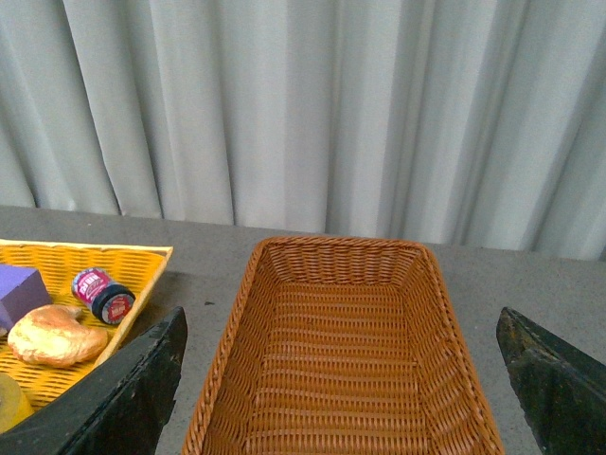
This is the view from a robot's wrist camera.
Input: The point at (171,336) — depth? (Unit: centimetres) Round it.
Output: 9 cm
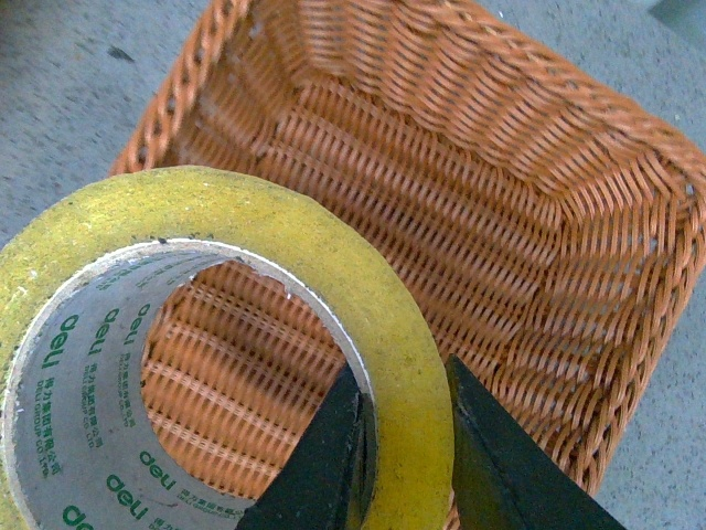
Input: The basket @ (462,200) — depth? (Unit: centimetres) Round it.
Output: 24 cm
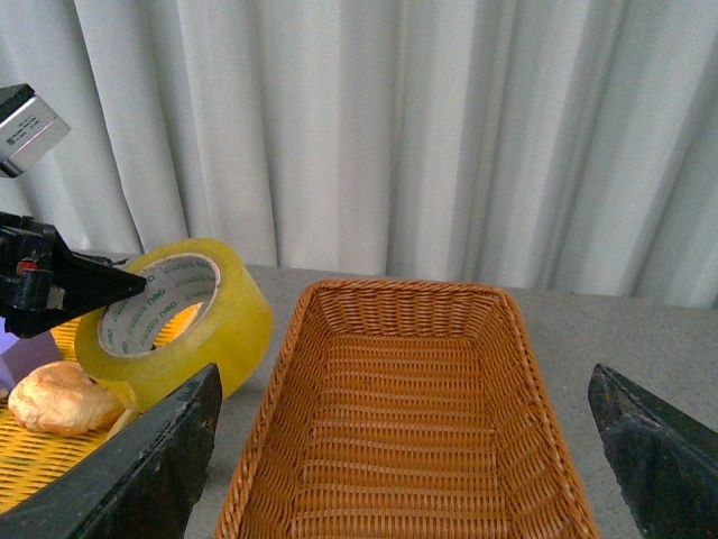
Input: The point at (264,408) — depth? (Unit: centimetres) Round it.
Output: 37 cm
